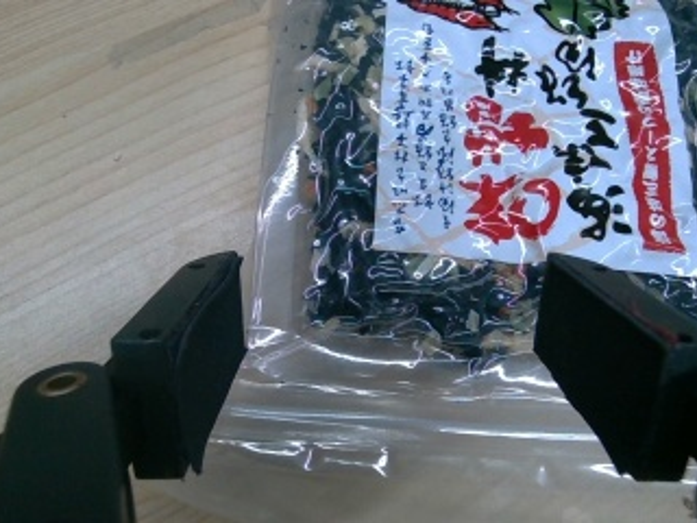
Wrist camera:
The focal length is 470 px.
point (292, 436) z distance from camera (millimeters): 134
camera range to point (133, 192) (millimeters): 150
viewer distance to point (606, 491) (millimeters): 137
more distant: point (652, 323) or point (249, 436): point (249, 436)
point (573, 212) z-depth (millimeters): 141
